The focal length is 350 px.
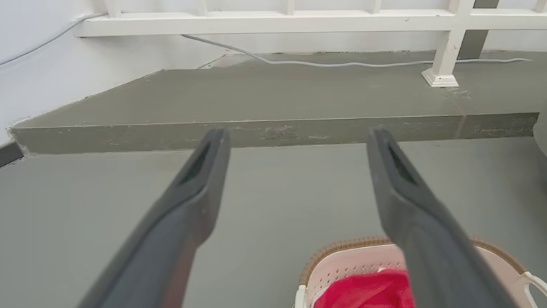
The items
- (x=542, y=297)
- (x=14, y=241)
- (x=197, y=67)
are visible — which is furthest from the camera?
(x=197, y=67)

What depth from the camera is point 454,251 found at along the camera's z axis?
68 mm

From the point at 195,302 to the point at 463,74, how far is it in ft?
2.76

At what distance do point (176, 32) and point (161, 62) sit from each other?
212mm

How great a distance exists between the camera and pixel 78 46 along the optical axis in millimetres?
760

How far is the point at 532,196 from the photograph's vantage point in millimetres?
675

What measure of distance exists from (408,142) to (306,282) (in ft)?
1.67

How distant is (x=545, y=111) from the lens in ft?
2.02

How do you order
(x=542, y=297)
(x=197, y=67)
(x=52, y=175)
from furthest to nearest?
(x=197, y=67) > (x=52, y=175) > (x=542, y=297)

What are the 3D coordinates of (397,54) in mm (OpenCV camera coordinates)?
(369, -295, 992)

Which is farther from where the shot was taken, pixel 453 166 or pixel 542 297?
pixel 453 166

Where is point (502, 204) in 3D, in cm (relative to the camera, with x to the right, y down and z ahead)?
(44.8, 10.0, 66.6)

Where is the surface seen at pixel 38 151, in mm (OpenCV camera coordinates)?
(-535, -7, 798)

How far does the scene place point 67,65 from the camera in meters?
0.77

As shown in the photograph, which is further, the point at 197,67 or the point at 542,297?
the point at 197,67

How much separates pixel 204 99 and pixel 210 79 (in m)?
0.10

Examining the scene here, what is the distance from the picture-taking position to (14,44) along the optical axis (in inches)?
26.40

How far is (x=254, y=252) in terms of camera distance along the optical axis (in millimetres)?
616

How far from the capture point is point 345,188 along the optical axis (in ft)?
2.33

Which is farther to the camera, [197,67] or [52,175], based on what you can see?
[197,67]

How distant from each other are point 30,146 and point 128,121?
0.783ft

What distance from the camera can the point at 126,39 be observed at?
830 millimetres

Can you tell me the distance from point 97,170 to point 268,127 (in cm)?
38.4
